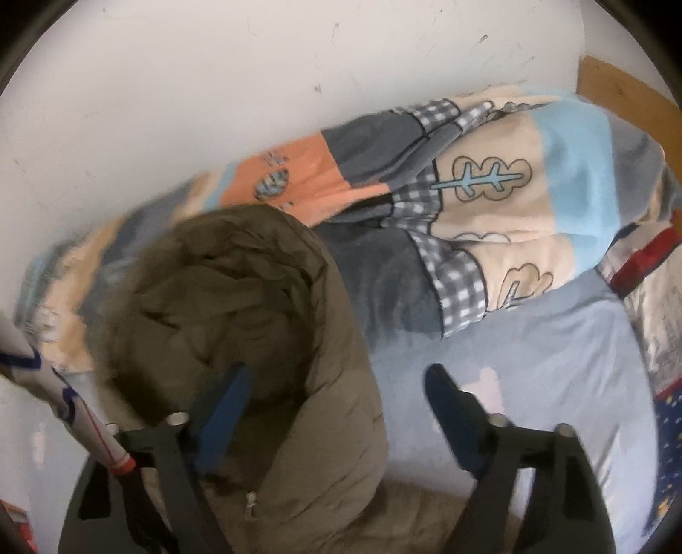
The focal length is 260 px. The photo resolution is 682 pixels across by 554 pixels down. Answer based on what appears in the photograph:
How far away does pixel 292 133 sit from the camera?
53.6 cm

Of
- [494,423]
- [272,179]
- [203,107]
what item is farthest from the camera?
[203,107]

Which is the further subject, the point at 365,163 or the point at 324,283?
the point at 365,163

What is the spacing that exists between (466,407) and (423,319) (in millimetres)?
181

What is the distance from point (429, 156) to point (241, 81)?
467 millimetres

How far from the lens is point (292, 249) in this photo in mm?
166

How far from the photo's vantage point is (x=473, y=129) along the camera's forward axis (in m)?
0.253

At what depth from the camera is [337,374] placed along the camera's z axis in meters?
0.148

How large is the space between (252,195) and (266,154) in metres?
0.214

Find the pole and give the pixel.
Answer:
[81, 409]

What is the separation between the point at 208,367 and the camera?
7.95 inches

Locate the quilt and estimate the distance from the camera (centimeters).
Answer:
(490, 183), 25.7 centimeters

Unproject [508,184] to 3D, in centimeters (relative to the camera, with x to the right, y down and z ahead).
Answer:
(20.7, -13.3, 24.6)

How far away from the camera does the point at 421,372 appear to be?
284 mm

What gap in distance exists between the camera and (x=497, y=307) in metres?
0.254

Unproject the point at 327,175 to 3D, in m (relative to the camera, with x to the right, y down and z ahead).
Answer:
(-0.013, -0.159, 0.324)

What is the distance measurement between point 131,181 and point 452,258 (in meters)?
0.828

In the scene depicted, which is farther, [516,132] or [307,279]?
[516,132]

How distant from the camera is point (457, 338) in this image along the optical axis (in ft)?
0.964
